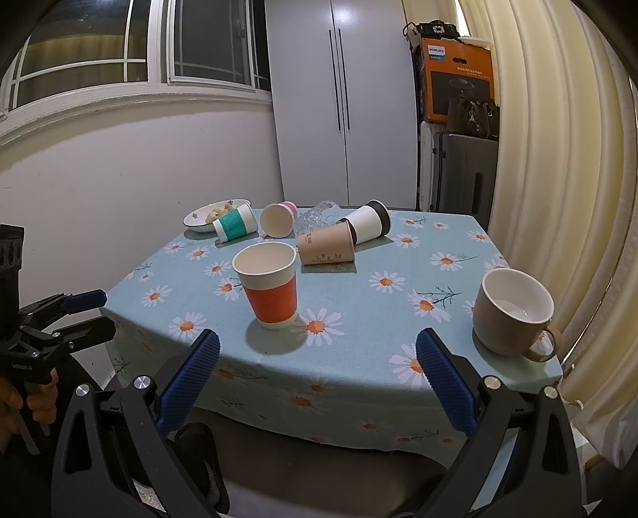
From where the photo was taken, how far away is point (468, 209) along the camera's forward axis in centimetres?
107.8

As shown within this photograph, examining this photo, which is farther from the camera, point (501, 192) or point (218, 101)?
point (218, 101)

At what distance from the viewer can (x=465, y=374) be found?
70mm

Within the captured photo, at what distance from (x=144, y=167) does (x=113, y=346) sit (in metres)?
0.655

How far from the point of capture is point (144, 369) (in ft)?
1.261

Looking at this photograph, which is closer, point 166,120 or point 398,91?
point 166,120

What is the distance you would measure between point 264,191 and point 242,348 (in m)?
1.516

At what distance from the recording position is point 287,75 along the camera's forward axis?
1.352 meters

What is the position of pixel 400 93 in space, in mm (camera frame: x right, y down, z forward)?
(561, -1135, 1252)

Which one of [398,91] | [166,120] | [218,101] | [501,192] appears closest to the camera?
[166,120]

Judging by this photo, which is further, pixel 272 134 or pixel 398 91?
pixel 272 134

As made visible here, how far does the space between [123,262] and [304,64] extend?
163.1cm

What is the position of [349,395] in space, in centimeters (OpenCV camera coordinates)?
(3.5, 13.8, 23.3)

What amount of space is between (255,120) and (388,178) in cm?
99.9

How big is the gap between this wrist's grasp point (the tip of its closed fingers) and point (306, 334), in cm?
16.6

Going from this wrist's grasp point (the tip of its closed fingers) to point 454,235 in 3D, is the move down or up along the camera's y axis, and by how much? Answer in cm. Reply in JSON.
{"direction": "up", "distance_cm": 10.0}

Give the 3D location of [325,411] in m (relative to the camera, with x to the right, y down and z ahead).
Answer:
(0.012, 0.186, 0.272)

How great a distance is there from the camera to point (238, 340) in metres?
0.284

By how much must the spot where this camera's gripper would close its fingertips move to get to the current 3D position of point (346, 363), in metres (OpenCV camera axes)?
(0.032, 0.068, 0.117)

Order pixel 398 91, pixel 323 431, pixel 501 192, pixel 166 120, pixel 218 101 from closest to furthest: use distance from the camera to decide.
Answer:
1. pixel 323 431
2. pixel 166 120
3. pixel 501 192
4. pixel 218 101
5. pixel 398 91

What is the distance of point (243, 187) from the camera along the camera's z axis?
53.98 inches

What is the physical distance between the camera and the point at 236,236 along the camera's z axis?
536 millimetres

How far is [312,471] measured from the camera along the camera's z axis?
43.3cm

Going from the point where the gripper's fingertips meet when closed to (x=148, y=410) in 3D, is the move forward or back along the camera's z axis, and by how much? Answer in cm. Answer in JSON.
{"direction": "back", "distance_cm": 7.7}

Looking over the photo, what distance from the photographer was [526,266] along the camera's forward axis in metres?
0.867

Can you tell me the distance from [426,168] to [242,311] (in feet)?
4.927

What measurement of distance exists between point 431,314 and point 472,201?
42.41 inches
